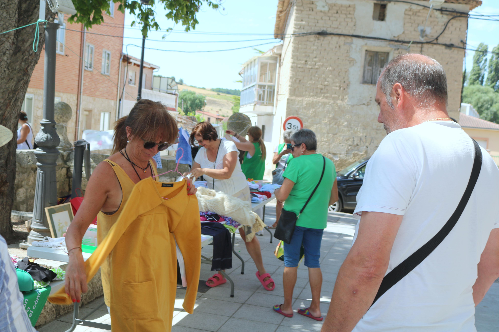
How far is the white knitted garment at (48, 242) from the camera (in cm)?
329.7
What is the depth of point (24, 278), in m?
2.346
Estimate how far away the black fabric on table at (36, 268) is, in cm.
256.4
